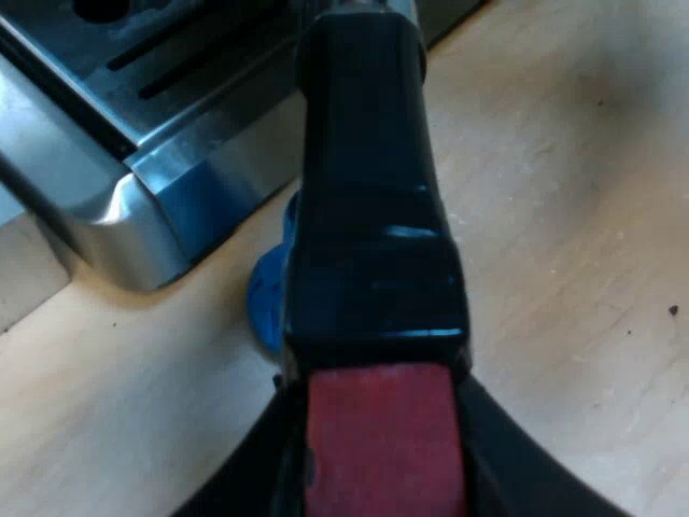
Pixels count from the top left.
relative depth the table located at 571,215 wrt the handle located at 366,215 - 18.4 centimeters
point 582,495 camera depth - 6.8 centimeters
the espresso machine located at 162,140 camera depth - 20.8 centimeters
point 280,129 range from camera - 23.3 centimeters
point 433,434/the blue tamper located at 269,302 closer to camera - point 433,434
depth margin point 178,133 over point 486,450 - 13.5 centimeters
sensor-to-point 327,194 distance - 9.9 centimeters
point 124,115 range from camera - 20.9 centimeters
